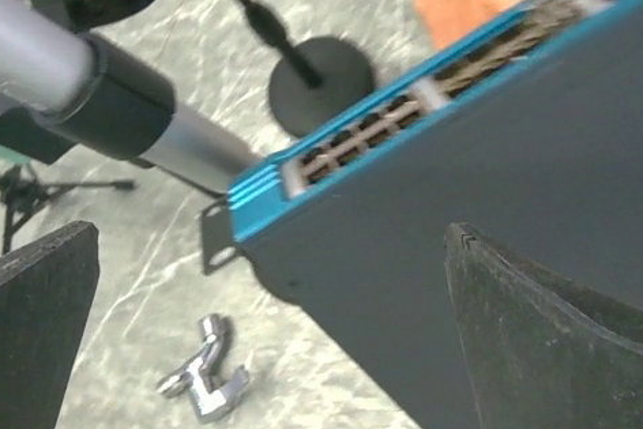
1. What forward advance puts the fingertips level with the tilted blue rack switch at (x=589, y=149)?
Around 7.6 cm to go.
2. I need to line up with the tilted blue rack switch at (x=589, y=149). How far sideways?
Just about 12.6 cm right.
